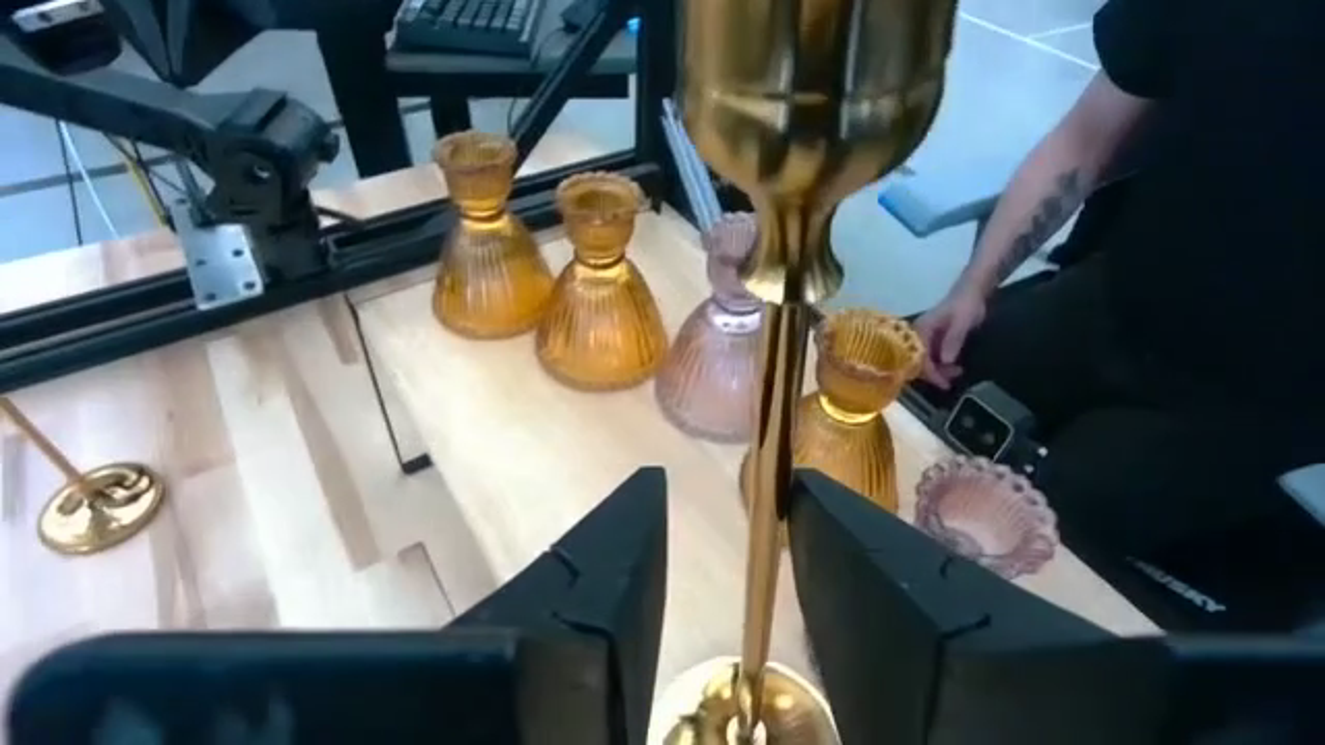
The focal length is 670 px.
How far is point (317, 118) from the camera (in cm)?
53.9
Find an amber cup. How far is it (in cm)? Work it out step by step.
Location: (493, 276)
Edge pixels: (492, 135), (492, 338)
Size in the image = 338 - 135 = 203 px
True size ≈ 10.1 cm
Distance = focal length · true size / size in the image = 670 · 10.1 / 203 = 33.3 cm
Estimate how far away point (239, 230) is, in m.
0.614
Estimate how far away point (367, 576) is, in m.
0.415
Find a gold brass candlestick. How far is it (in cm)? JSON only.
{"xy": [812, 73], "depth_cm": 7.2}
